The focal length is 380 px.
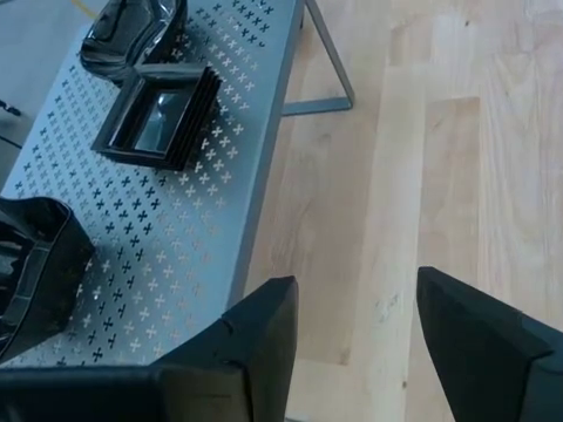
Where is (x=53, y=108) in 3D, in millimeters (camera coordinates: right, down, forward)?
(-188, -85, 333)

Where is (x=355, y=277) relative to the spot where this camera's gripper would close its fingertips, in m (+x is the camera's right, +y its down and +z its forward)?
(0.043, 0.037, 0.214)

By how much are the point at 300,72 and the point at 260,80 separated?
0.731ft

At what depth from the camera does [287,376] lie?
88 millimetres

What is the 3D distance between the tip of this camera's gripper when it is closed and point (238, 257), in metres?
0.099

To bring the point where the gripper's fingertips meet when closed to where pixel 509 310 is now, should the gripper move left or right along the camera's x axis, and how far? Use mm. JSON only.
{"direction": "right", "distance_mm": 25}

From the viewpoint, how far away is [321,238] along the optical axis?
350 millimetres

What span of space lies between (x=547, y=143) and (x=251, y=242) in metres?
0.260

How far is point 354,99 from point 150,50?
209 millimetres

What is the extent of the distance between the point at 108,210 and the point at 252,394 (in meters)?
0.218

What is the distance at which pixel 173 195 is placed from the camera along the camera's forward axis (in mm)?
233

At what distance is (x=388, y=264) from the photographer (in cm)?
31.3

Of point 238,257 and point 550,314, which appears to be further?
point 550,314

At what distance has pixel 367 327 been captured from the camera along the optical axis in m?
0.301

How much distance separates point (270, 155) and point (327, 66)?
0.253 metres

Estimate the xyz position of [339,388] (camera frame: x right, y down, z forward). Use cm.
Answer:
(4.6, 14.0, 29.3)

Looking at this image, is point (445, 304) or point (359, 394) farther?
point (359, 394)

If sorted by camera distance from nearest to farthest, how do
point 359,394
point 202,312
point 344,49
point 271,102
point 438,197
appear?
point 202,312 < point 271,102 < point 359,394 < point 438,197 < point 344,49

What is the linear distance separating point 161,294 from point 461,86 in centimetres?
31.8

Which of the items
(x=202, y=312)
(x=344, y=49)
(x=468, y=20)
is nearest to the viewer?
(x=202, y=312)

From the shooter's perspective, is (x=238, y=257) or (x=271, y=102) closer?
(x=238, y=257)

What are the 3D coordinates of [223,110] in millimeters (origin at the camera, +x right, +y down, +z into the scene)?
(-36, -63, 242)

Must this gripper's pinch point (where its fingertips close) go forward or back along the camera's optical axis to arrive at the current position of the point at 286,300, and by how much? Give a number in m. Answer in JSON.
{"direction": "back", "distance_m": 0.022}

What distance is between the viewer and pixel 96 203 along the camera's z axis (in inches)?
10.25

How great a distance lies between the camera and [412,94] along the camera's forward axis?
367 millimetres

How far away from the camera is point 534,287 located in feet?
0.847

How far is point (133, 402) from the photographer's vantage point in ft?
0.123
